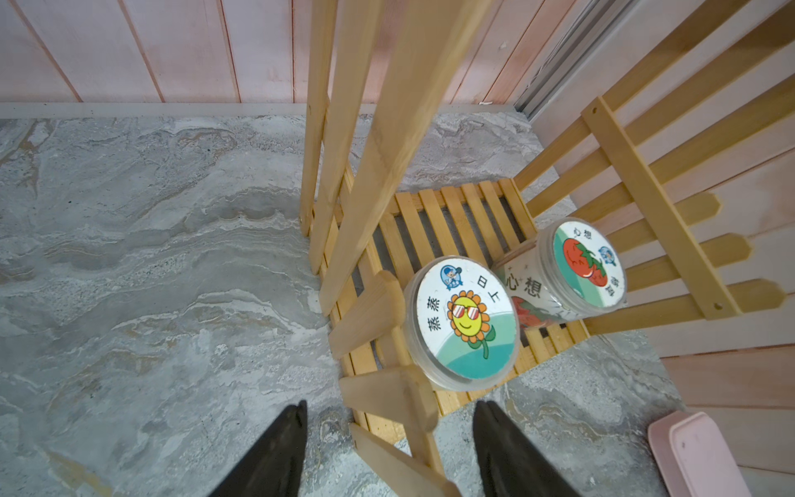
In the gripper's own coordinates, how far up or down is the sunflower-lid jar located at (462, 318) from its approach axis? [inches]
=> Down by 1.1 inches
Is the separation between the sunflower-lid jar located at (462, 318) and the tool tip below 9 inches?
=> Yes
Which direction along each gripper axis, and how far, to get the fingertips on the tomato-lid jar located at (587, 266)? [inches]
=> Right by 6.5 inches, down by 1.0 inches, forward by 5.5 inches
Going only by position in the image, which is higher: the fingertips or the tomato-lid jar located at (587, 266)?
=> The tomato-lid jar located at (587, 266)
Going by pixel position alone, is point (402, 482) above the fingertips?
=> No
